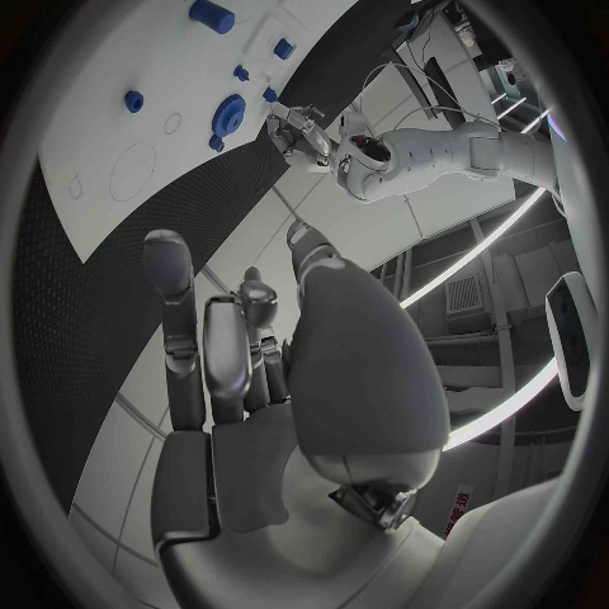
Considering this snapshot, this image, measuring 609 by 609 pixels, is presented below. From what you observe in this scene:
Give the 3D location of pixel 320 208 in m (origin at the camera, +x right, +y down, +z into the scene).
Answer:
(0.210, -0.797, 1.667)

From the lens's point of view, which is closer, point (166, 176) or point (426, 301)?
point (166, 176)

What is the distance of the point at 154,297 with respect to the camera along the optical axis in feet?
1.293

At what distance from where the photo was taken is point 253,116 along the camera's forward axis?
0.246 meters

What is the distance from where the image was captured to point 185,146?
165 mm

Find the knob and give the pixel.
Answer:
(230,114)

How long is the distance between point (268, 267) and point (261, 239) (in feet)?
0.701

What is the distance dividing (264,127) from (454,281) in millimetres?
3327

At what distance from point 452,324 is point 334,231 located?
7.706 ft

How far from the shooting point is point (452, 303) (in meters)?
2.120

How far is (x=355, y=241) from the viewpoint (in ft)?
5.524

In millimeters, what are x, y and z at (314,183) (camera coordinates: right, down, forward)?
(141, -983, 1568)

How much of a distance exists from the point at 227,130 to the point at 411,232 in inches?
69.08

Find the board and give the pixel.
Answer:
[126,166]

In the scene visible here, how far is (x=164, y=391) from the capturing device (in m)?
1.034

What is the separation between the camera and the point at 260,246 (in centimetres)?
153.2

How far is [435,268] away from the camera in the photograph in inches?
128.52

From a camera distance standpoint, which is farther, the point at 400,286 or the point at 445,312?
the point at 400,286

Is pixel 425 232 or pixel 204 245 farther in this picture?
pixel 425 232
